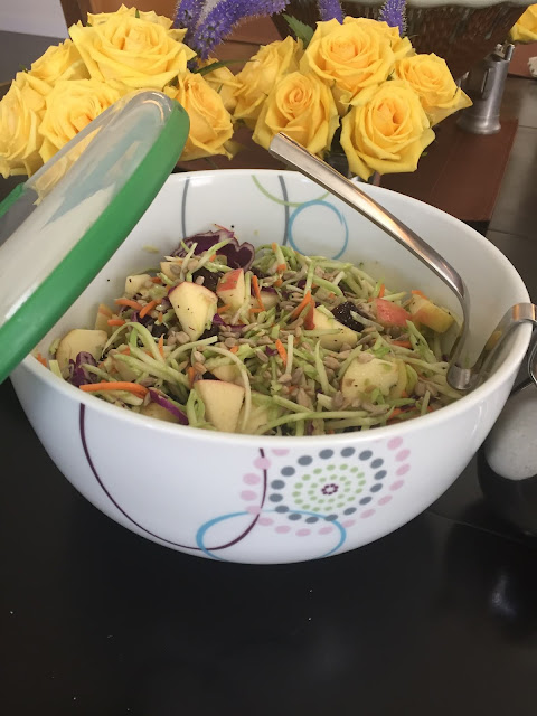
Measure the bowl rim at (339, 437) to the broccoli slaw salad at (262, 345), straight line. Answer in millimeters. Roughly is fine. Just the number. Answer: 135
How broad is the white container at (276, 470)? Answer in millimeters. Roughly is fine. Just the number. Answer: 214
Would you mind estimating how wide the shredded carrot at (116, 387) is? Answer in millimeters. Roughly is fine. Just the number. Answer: 4
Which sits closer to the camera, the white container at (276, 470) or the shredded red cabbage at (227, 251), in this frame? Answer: white container
